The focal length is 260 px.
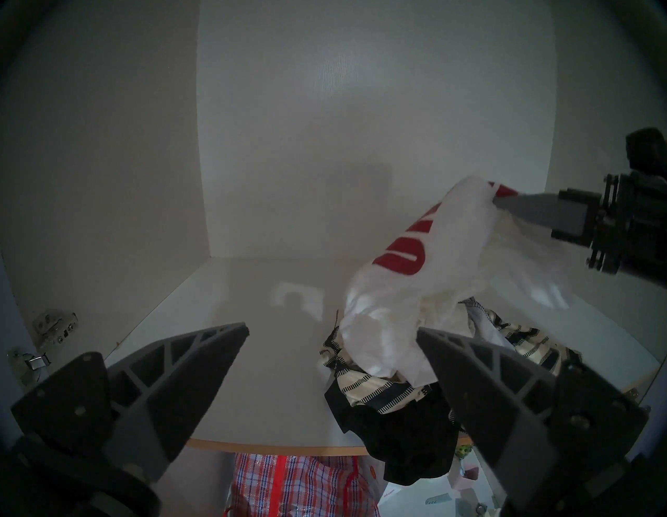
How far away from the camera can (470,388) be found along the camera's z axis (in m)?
0.074

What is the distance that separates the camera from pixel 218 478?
25.11 inches

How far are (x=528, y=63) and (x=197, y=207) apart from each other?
957 mm

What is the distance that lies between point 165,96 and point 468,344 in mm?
620

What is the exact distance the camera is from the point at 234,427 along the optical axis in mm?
249

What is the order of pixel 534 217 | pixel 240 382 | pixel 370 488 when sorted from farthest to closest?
pixel 370 488, pixel 240 382, pixel 534 217

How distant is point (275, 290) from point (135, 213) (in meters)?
0.302

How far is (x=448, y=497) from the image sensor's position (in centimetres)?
78.0

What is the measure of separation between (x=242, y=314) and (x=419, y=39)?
729mm

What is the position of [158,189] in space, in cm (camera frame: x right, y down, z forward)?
(-33.8, -13.4, 45.1)

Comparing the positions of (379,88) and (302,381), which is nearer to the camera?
(302,381)

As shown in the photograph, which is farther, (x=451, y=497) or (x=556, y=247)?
(x=451, y=497)

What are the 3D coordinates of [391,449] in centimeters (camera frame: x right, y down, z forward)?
(5.7, 18.8, 22.9)

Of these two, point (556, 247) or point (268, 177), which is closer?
point (556, 247)

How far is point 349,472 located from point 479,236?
82.6cm

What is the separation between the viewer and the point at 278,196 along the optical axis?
65.0 cm

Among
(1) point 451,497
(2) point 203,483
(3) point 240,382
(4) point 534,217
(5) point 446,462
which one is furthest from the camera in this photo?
(1) point 451,497

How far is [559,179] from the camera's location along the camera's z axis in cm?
60.7

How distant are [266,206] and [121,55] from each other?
438 mm

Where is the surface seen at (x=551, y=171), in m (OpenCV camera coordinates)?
(0.627, -0.250, 0.635)

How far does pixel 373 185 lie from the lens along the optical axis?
2.131ft

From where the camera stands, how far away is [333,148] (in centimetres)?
61.2

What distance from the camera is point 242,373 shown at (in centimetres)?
32.4
